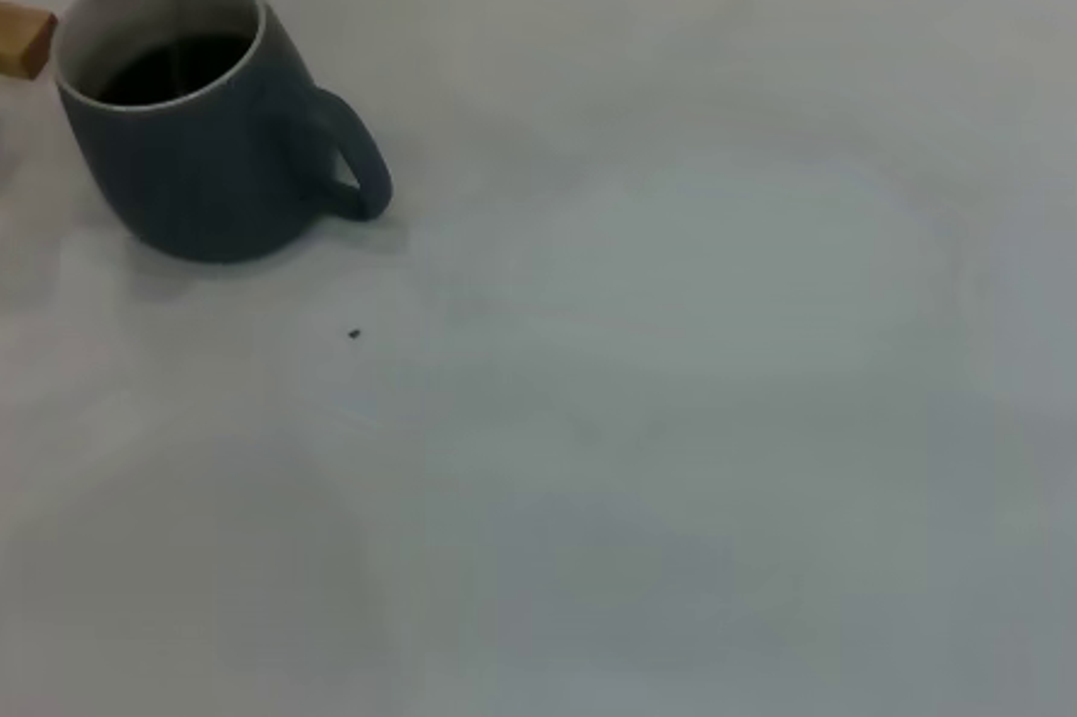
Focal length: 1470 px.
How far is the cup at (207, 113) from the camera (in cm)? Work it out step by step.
Real size ~ 9.6 cm
Opposite edges: (91, 172), (305, 65)
Apparent size = sqrt((305 - 91)**2 + (172 - 65)**2) = 239 px
Depth = focal length * real size / apparent size = 1470 * 9.6 / 239 = 59.0 cm
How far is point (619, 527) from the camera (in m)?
0.547
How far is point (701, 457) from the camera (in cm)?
56.1
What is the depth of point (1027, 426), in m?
0.561
